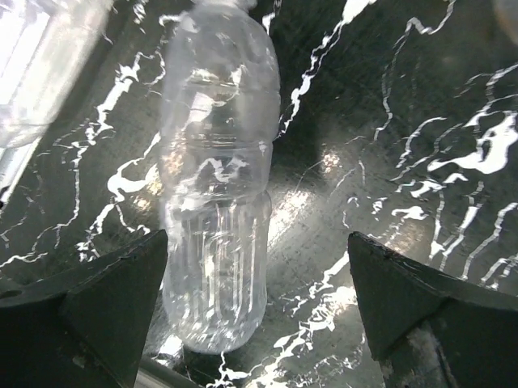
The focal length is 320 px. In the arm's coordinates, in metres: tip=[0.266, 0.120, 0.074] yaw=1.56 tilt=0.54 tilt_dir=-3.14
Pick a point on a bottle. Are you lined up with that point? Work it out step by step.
Bottle: pixel (220, 94)
Spot straight below the gripper: (257, 207)
Gap right in the image ≈ -0.020 m
Gap up in the image ≈ 0.064 m
Image right, in the arm's axes = (cos(yaw), sin(yaw)) = (cos(1.56), sin(1.56)) = (0.011, 1.000)
Image up, in the arm's axes = (-sin(yaw), cos(yaw)) = (-1.000, 0.011)
Move = gap right × image right + gap up × image up = -0.020 × (0.011, 1.000) + 0.064 × (-1.000, 0.011) = (-0.064, -0.019) m
Target = tip + move = (0.266, 0.120) + (-0.064, -0.019) = (0.202, 0.101) m
Length of the move = √((-0.064)² + (-0.019)²) = 0.067 m
Lined up (within 0.02 m)? 0.067 ≥ 0.02, so no
